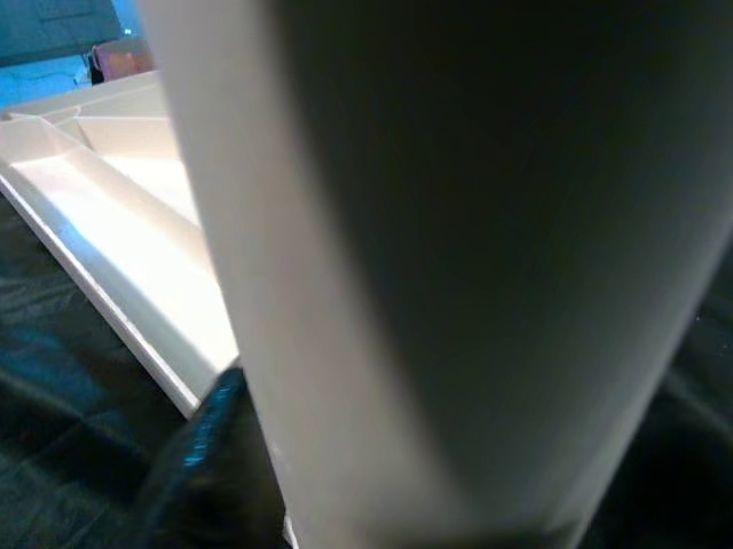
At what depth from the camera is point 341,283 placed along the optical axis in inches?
1.98

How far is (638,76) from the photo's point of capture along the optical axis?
0.043m

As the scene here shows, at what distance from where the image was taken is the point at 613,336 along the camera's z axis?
0.199ft

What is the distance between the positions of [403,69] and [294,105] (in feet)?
0.035

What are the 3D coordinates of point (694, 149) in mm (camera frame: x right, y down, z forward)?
(38, -14, 54)

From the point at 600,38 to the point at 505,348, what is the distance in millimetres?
32

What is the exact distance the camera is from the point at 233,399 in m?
0.065

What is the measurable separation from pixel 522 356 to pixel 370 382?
0.018 metres

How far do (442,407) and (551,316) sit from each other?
0.017 m

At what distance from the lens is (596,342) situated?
0.059 m

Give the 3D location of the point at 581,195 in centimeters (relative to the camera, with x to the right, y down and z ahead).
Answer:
(2.2, -0.8, 4.7)

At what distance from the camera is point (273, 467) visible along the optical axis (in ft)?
0.210

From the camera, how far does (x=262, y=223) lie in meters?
0.052

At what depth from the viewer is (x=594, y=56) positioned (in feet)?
0.134

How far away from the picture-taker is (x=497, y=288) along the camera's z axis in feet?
0.162

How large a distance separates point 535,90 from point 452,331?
2.5cm

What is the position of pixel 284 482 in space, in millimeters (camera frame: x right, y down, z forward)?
(-12, 30, 65)

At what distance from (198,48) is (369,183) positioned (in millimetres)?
24
